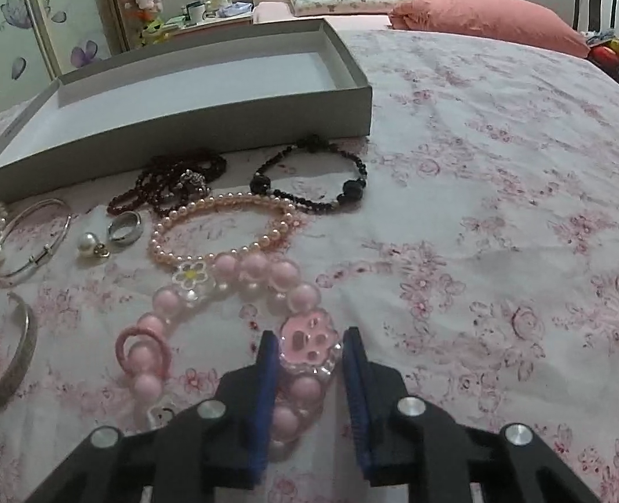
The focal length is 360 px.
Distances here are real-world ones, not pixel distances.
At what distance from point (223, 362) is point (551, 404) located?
128 millimetres

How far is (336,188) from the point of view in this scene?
0.188 meters

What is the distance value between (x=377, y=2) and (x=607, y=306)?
1.862 metres

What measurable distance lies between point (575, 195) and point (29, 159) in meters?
0.362

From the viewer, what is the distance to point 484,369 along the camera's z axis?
0.385 ft

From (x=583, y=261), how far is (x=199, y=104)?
293 mm

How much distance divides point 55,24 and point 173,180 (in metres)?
1.728

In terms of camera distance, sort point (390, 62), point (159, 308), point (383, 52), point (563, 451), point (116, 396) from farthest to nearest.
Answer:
point (383, 52)
point (390, 62)
point (159, 308)
point (116, 396)
point (563, 451)

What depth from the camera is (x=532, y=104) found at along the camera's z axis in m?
0.257

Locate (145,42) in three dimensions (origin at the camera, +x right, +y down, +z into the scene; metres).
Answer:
(-0.981, -1.255, 1.708)

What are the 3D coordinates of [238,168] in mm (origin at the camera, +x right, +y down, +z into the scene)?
(-42, -49, 204)

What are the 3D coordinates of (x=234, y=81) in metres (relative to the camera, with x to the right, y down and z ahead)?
(-0.068, -0.154, 0.292)

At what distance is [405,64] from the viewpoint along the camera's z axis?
0.307m

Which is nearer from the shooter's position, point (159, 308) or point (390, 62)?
point (159, 308)

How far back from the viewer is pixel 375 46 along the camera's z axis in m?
0.347

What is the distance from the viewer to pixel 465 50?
0.350 meters

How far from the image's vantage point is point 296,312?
137 millimetres

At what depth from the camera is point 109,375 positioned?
0.407 ft

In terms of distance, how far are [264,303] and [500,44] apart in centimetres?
48.3

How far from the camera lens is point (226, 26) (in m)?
1.630

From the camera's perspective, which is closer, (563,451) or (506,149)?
(563,451)

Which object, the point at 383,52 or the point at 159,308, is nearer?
the point at 159,308

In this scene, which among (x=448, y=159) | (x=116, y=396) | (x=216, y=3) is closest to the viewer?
(x=116, y=396)
